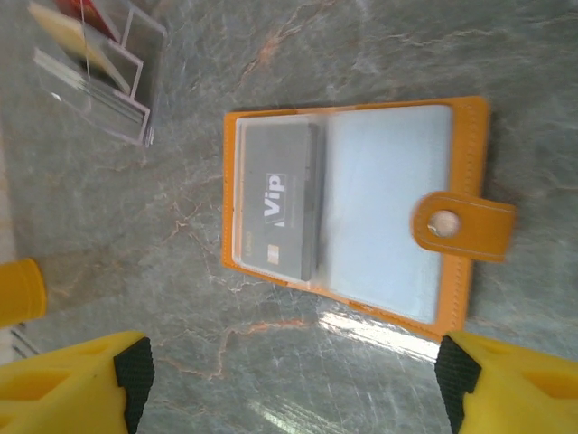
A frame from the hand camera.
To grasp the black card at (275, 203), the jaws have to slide left.
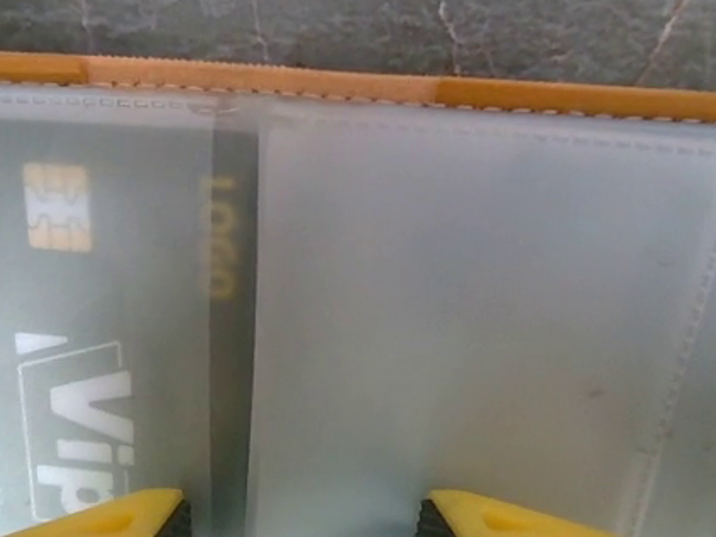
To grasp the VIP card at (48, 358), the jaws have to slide left.
